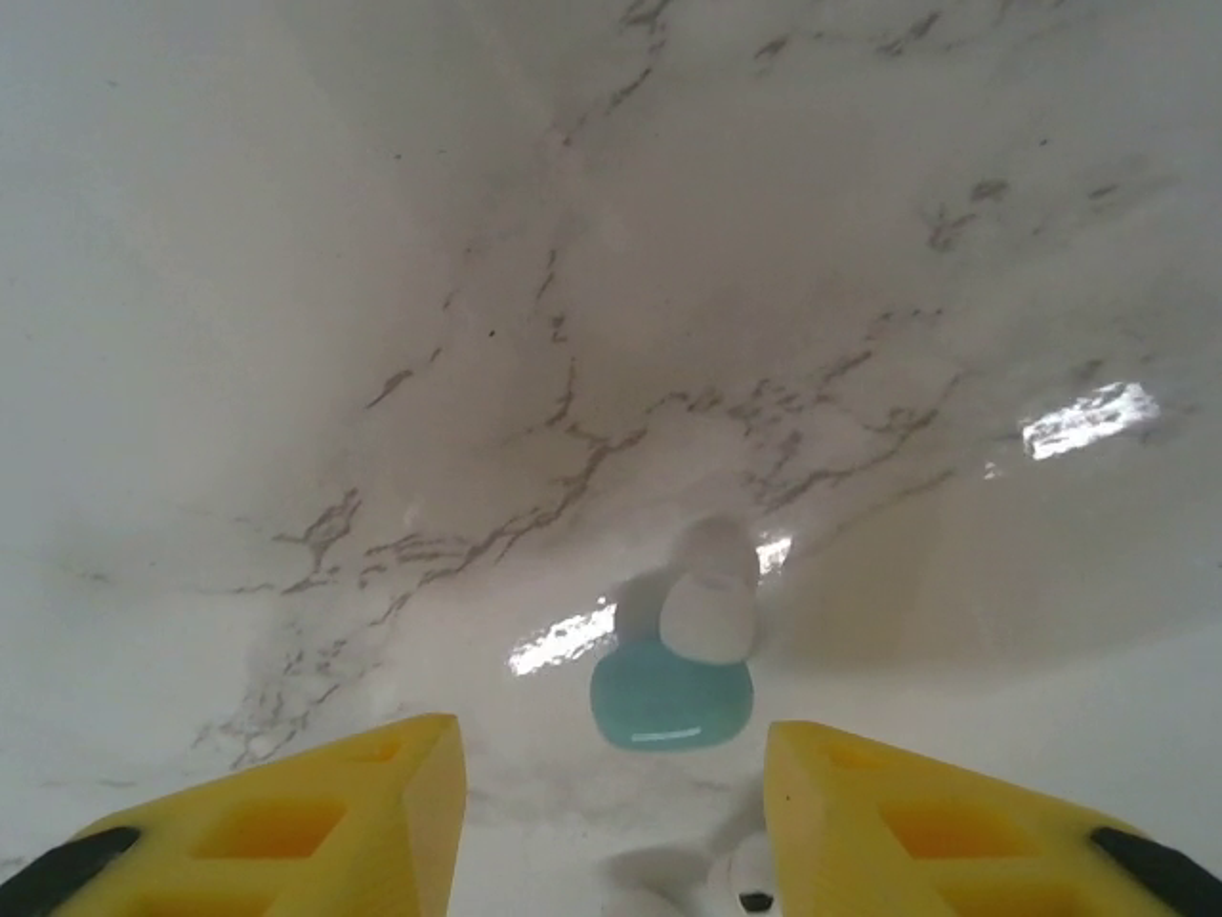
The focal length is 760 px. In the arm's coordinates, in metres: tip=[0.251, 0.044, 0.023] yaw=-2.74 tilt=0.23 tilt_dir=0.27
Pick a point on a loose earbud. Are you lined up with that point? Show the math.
Loose earbud: at (709, 618)
Spot straight below the gripper: (625, 715)
Offset right in the picture ≈ 0.009 m
Offset up in the picture ≈ 0.011 m
Picture right, in the arm's axes = (cos(yaw), sin(yaw)) = (cos(-2.74), sin(-2.74)) = (-0.920, -0.391)
Picture up, in the arm's axes = (-sin(yaw), cos(yaw)) = (0.391, -0.920)
Move = offset right · picture right + offset up · picture up = 0.009 · (-0.920, -0.391) + 0.011 · (0.391, -0.920) = (-0.004, -0.014) m
New position = tip + move = (0.251, 0.044) + (-0.004, -0.014) = (0.247, 0.030) m
Distance to move = √((-0.004)² + (-0.014)²) = 0.015 m
Lined up (within 0.02 m)? 0.015 < 0.02, so yes
